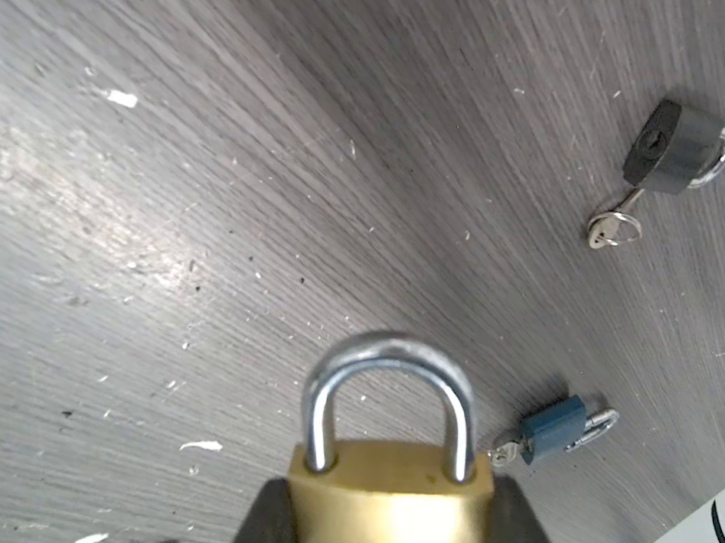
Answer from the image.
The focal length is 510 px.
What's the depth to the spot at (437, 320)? About 21.5 centimetres.
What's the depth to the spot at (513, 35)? About 14.6 centimetres.
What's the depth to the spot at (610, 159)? About 19.3 centimetres.
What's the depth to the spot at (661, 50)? About 16.8 centimetres.
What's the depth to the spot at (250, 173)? About 14.5 centimetres.
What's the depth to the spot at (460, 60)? About 14.5 centimetres.
